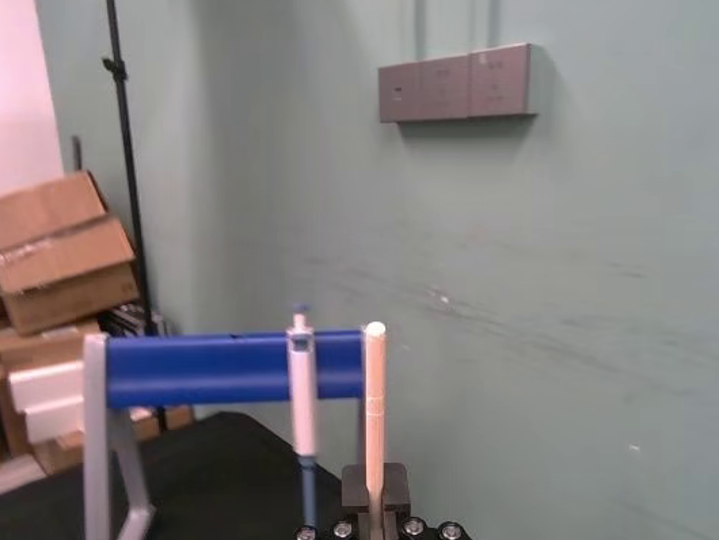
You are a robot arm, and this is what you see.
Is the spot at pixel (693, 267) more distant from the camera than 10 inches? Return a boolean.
true
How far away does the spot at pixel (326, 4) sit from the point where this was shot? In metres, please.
0.992 metres
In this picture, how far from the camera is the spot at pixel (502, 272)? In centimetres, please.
81.2 centimetres
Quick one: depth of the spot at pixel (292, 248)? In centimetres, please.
120.3 centimetres
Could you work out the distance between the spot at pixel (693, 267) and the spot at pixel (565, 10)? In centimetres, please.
35.5 centimetres
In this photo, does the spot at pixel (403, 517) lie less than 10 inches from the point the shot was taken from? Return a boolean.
true
